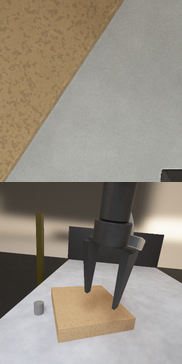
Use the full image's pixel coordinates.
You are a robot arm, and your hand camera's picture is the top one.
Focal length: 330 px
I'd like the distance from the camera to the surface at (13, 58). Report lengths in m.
Looks like 0.200 metres.
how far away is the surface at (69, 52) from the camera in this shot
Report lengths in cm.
Somewhere near 19.7 centimetres.
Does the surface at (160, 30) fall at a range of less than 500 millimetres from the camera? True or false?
True.
